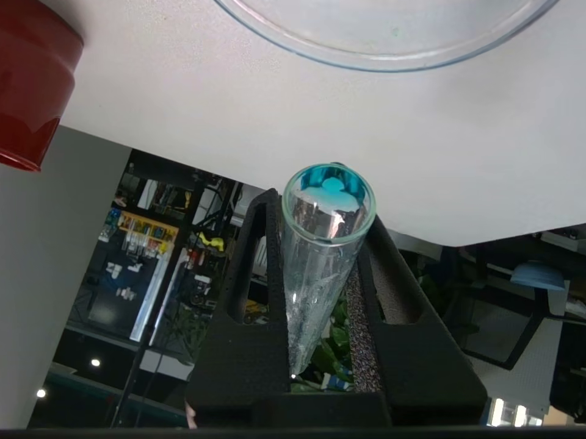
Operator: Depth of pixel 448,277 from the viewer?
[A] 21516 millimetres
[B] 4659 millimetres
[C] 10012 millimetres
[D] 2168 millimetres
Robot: D
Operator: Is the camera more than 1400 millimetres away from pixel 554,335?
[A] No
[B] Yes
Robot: B
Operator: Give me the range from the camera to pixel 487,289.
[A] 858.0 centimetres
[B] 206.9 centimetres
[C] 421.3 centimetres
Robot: B
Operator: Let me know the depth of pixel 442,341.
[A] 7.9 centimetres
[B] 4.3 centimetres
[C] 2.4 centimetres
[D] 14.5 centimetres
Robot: A
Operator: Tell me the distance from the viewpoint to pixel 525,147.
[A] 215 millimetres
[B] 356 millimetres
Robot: A
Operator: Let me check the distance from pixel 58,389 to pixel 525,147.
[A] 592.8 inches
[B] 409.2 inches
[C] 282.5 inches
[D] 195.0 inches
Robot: D
